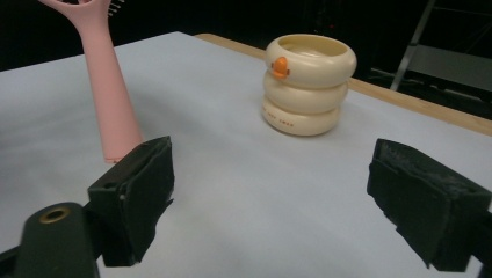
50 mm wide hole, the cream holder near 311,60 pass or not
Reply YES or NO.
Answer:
NO
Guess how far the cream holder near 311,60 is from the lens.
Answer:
Close to 254 mm.
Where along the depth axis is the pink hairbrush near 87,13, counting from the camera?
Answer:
Close to 174 mm.
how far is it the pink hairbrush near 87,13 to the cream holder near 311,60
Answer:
Around 194 mm.
